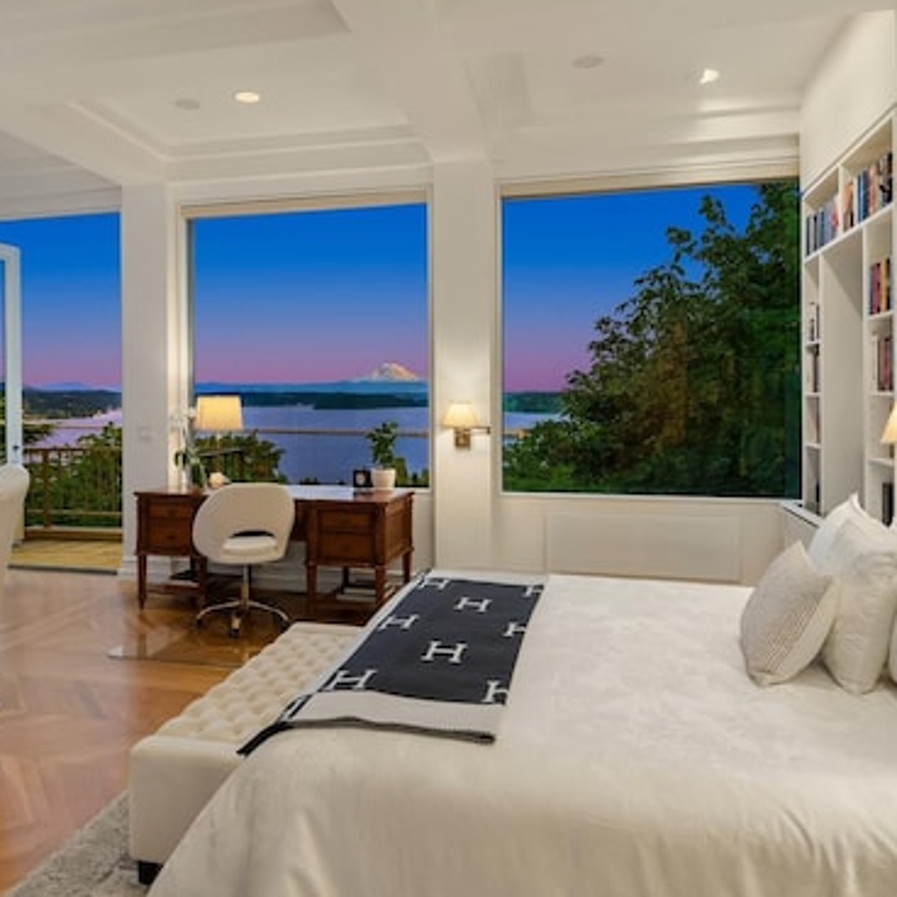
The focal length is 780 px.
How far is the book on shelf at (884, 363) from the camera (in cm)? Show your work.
Edge pixels: (883, 334), (883, 391)
Real span ~ 25.6 cm
Span in the image = 391 - 334 = 57 px
Distance = focal length * real span / span in the image = 780 * 25.6 / 57 = 350.3 cm
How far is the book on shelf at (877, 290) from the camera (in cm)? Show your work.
Edge pixels: (879, 260), (879, 314)
Real span ~ 23.7 cm
Span in the image = 314 - 260 = 54 px
Distance = focal length * real span / span in the image = 780 * 23.7 / 54 = 342.3 cm
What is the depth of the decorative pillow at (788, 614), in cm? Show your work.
Edge pixels: (819, 567), (751, 680)
Real span ~ 33.9 cm
Span in the image = sqrt((819 - 751)**2 + (680 - 567)**2) = 132 px
Distance = focal length * real span / span in the image = 780 * 33.9 / 132 = 200.3 cm
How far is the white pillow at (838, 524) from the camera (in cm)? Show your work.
Edge pixels: (811, 559), (867, 512)
Real span ~ 23.8 cm
Span in the image = sqrt((867 - 811)**2 + (559 - 512)**2) = 73 px
Distance = focal length * real span / span in the image = 780 * 23.8 / 73 = 254.3 cm
